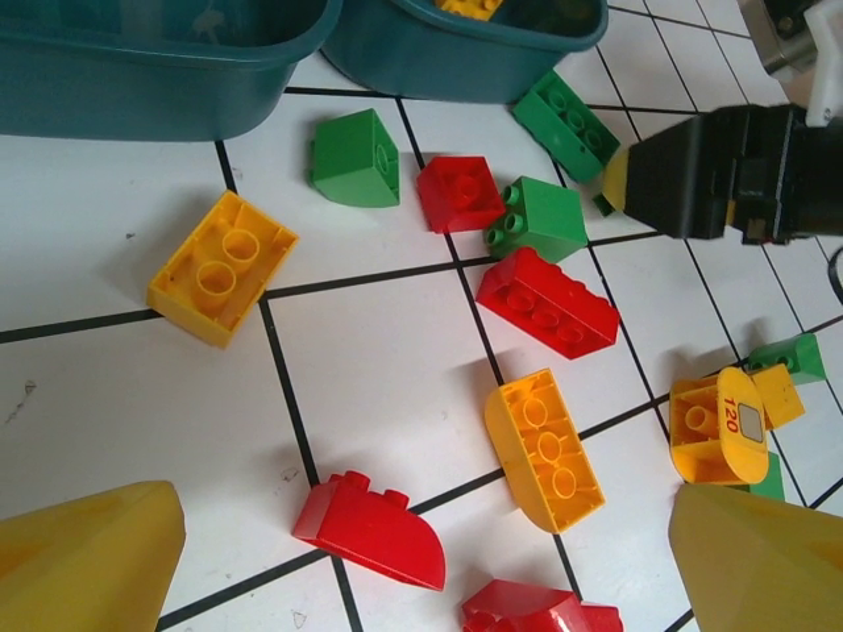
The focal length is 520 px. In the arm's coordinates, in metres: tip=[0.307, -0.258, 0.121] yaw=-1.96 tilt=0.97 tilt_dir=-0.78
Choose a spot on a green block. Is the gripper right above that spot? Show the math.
Green block: at (356, 154)
Where the gripper would land: (273, 524)
Offset right in the picture ≈ 0.010 m
Offset up in the picture ≈ 0.146 m
Picture right, in the arm's axes = (cos(yaw), sin(yaw)) = (cos(-1.96), sin(-1.96)) = (-0.379, -0.925)
Picture up, in the arm's axes = (-sin(yaw), cos(yaw)) = (0.925, -0.379)
Move = offset right × picture right + offset up × picture up = 0.010 × (-0.379, -0.925) + 0.146 × (0.925, -0.379) = (0.131, -0.065) m
Target = tip + move = (0.307, -0.258) + (0.131, -0.065) = (0.438, -0.323) m
Length of the move = √(0.131² + (-0.065)²) = 0.146 m
Lined up (within 0.02 m)? 0.146 ≥ 0.02, so no
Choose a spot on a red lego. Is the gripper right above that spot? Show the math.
Red lego: at (366, 527)
Where the gripper would land: (273, 524)
Offset right in the picture ≈ 0.023 m
Offset up in the picture ≈ -0.001 m
Picture right, in the arm's axes = (cos(yaw), sin(yaw)) = (cos(-1.96), sin(-1.96)) = (-0.379, -0.925)
Picture up, in the arm's axes = (-sin(yaw), cos(yaw)) = (0.925, -0.379)
Move = offset right × picture right + offset up × picture up = 0.023 × (-0.379, -0.925) + (-0.001) × (0.925, -0.379) = (-0.010, -0.021) m
Target = tip + move = (0.307, -0.258) + (-0.010, -0.021) = (0.297, -0.279) m
Length of the move = √((-0.010)² + (-0.021)²) = 0.023 m
Lined up (within 0.02 m)? 0.023 ≥ 0.02, so no
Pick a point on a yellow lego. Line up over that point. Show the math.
Yellow lego: at (217, 275)
Where the gripper would land: (273, 524)
Offset right in the picture ≈ -0.034 m
Offset up in the picture ≈ 0.081 m
Picture right, in the arm's axes = (cos(yaw), sin(yaw)) = (cos(-1.96), sin(-1.96)) = (-0.379, -0.925)
Picture up, in the arm's axes = (-sin(yaw), cos(yaw)) = (0.925, -0.379)
Move = offset right × picture right + offset up × picture up = -0.034 × (-0.379, -0.925) + 0.081 × (0.925, -0.379) = (0.088, 0.001) m
Target = tip + move = (0.307, -0.258) + (0.088, 0.001) = (0.395, -0.257) m
Length of the move = √(0.088² + 0.001²) = 0.088 m
Lined up to begin with (within 0.02 m)? 0.088 ≥ 0.02, so no
